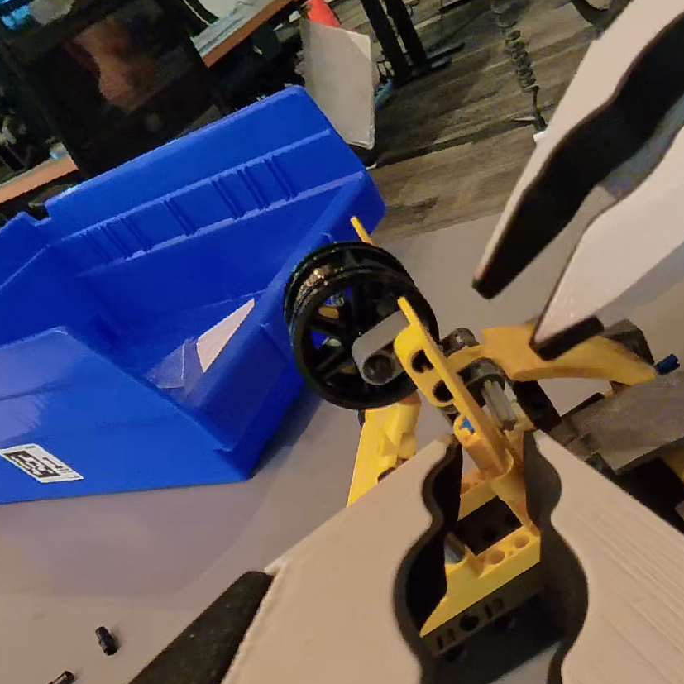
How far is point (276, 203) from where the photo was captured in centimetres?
47.4

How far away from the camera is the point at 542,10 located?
12.782 feet

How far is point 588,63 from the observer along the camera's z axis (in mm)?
174

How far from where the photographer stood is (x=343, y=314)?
151mm

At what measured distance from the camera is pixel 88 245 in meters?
0.577

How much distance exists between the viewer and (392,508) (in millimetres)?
105
